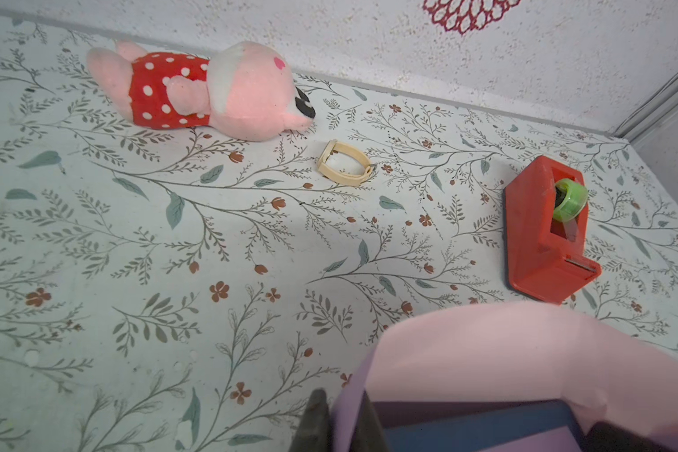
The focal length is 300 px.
how much distance between gripper fingers and the green roll
a) 135 centimeters
b) 69 centimeters
c) 266 centimeters
d) 35 centimeters
Answer: d)
Sideways move to line up with the red tape dispenser, please.
a) 23 centimeters to the right
b) 23 centimeters to the left
Answer: a)
How much farther forward along the gripper's axis is the red tape dispenser than the fingertips?
a) 5 centimeters
b) 11 centimeters
c) 2 centimeters
d) 24 centimeters
Answer: d)
